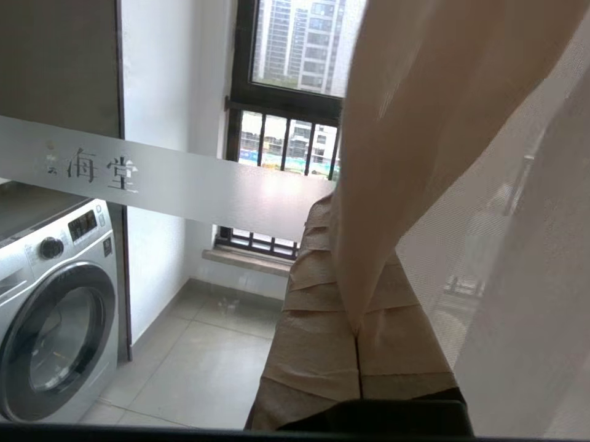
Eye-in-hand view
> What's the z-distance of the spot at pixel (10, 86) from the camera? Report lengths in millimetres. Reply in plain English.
The spot at pixel (10, 86) appears at a camera distance of 1254mm.
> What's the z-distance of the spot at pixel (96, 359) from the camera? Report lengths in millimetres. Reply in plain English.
The spot at pixel (96, 359) appears at a camera distance of 1308mm.
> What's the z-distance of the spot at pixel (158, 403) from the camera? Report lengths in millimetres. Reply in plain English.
The spot at pixel (158, 403) appears at a camera distance of 1506mm.
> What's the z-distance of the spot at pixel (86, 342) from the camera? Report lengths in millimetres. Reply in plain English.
The spot at pixel (86, 342) appears at a camera distance of 1247mm.
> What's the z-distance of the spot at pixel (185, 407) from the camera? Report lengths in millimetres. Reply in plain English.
The spot at pixel (185, 407) appears at a camera distance of 1496mm.
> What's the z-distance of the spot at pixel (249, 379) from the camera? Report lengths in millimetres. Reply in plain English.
The spot at pixel (249, 379) appears at a camera distance of 1658mm.
